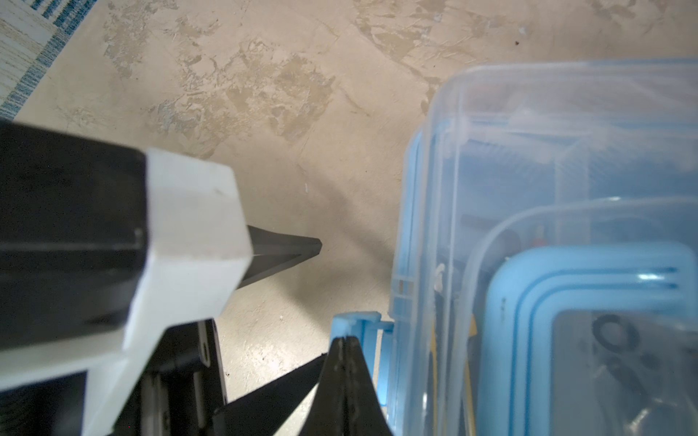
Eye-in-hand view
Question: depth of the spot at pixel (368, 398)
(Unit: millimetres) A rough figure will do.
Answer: 65

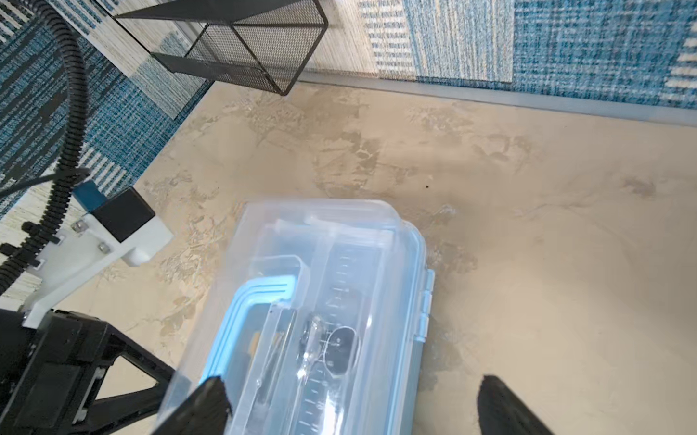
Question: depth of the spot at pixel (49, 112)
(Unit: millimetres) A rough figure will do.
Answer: 572

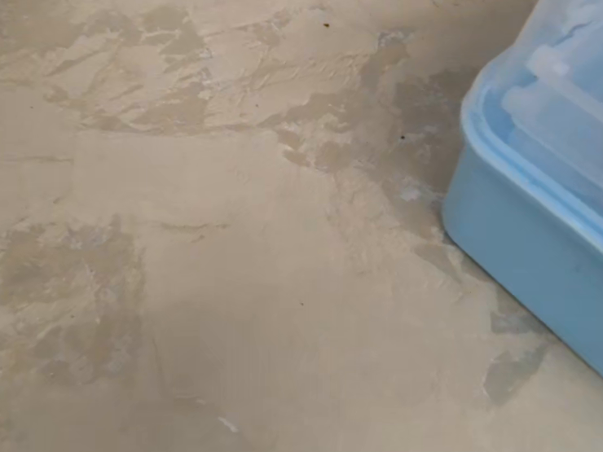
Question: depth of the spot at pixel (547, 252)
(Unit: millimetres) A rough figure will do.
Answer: 218

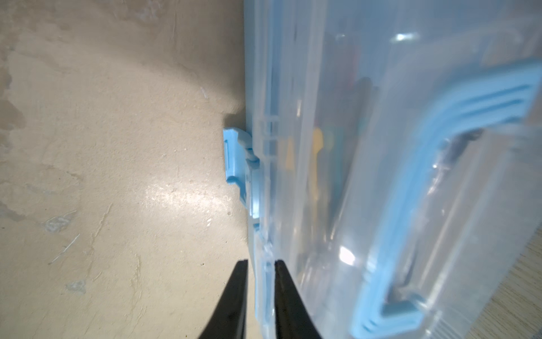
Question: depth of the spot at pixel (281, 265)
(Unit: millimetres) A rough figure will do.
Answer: 87

